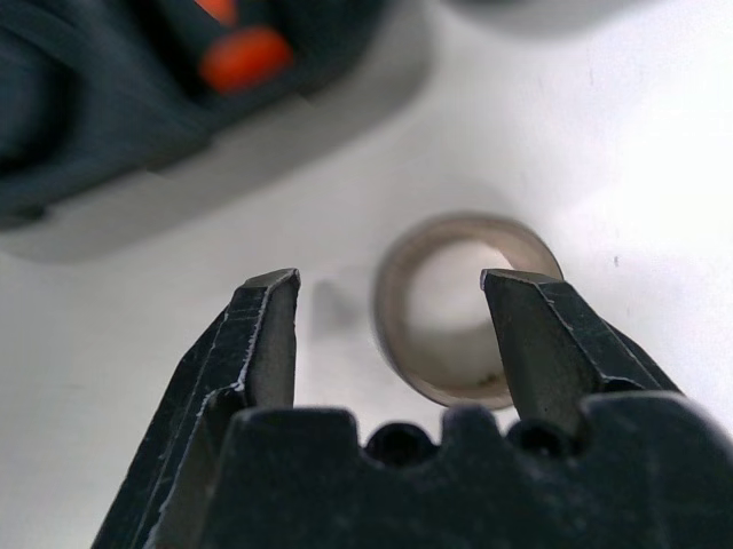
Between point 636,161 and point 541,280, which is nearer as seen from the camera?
point 541,280

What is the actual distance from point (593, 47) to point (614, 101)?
17 mm

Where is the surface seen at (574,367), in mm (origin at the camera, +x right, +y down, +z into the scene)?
(32, 15, 70)

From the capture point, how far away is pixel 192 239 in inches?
4.88

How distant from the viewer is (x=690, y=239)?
13.6 centimetres

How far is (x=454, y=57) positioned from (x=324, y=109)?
1.61 inches

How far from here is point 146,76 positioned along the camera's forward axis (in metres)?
0.106

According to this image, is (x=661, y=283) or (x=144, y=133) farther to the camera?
(x=661, y=283)

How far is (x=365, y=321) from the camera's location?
12.6cm

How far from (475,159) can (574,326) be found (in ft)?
0.237

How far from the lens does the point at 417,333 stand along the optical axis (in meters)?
0.124

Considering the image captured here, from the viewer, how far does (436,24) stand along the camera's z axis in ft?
0.435

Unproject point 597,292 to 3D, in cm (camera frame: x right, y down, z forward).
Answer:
(6.7, 0.6, 13.1)

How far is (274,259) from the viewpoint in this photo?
0.126m

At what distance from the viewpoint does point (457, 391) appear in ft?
0.400

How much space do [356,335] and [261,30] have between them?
8.0 cm

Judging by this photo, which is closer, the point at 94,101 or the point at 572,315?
the point at 572,315
